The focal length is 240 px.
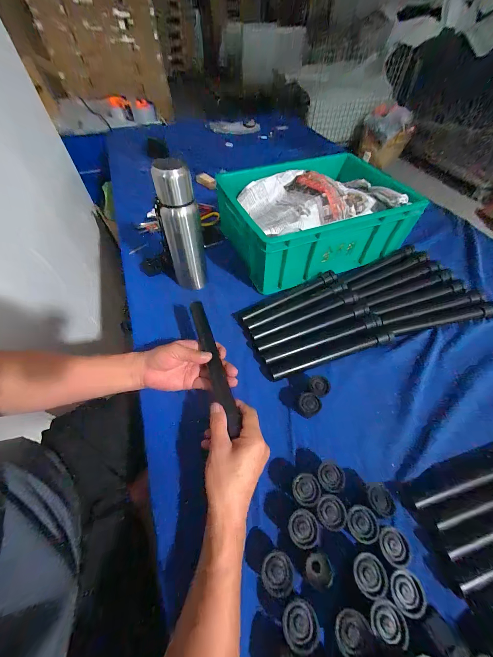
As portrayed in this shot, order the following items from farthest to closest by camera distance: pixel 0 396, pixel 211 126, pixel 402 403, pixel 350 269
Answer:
pixel 211 126, pixel 350 269, pixel 402 403, pixel 0 396

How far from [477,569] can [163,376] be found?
45.4cm

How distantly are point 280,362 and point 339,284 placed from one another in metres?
0.237

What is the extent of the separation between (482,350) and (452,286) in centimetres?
15.7

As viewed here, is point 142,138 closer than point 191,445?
No

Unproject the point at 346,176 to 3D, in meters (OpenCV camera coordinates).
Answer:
(0.286, -0.432, 0.682)

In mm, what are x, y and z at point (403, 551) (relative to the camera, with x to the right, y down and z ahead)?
(176, 250, 269)

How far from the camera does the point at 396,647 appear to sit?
22.6 cm

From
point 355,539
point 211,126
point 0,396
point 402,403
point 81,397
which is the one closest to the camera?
point 355,539

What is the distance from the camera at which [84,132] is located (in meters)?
1.135

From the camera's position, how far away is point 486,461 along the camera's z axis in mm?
339

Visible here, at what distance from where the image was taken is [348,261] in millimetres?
574

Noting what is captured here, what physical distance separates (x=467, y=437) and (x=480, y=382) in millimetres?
115

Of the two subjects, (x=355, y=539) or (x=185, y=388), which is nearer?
(x=355, y=539)

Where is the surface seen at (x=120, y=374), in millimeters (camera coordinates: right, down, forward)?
(-196, 71, 372)

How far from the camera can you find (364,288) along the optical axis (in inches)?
20.84

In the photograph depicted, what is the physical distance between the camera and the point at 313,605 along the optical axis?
9.84 inches

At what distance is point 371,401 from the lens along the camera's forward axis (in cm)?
40.6

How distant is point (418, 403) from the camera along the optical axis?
40.2cm

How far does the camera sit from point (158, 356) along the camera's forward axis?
375 mm

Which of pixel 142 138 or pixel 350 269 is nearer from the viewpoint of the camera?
pixel 350 269

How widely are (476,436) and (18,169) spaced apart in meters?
1.097

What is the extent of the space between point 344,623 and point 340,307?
0.437 metres
